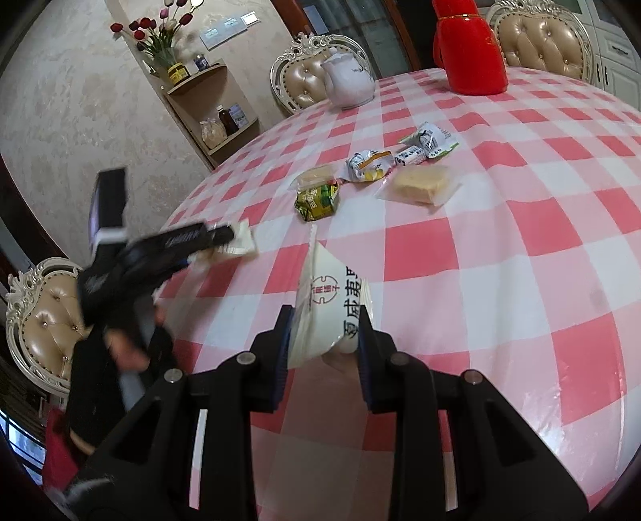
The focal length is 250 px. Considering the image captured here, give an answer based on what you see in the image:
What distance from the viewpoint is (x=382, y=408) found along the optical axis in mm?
64

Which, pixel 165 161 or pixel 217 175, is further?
pixel 165 161

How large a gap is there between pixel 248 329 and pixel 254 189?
0.922ft

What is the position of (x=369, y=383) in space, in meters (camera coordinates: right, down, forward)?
(0.015, 0.043, 0.070)

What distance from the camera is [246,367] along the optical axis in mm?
71

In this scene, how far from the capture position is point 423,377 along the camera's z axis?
6.5 cm

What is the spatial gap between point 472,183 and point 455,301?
0.413 feet

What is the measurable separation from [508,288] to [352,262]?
120mm

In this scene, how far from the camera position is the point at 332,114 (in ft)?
1.823

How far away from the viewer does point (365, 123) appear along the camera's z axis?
0.418 meters

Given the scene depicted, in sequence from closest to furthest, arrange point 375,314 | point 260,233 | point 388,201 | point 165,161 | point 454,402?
point 454,402, point 375,314, point 388,201, point 260,233, point 165,161

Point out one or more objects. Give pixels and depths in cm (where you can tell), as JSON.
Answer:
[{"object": "corner shelf", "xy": [216, 116], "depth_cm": 97.3}, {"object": "green packet", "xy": [316, 198], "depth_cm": 24.7}, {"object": "white-green packet", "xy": [430, 142], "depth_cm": 24.2}, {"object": "silver packet", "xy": [369, 164], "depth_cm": 25.2}, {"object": "clear-wrapped yellow cake", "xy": [420, 184]}]

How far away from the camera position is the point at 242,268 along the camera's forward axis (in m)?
0.258

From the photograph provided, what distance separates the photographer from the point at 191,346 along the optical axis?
20.9 cm

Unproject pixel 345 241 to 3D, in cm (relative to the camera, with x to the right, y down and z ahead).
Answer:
(1.9, -0.8, 21.8)

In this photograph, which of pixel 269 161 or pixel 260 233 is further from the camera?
pixel 269 161

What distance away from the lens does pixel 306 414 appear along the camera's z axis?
0.126 m

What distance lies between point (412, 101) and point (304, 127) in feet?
0.904
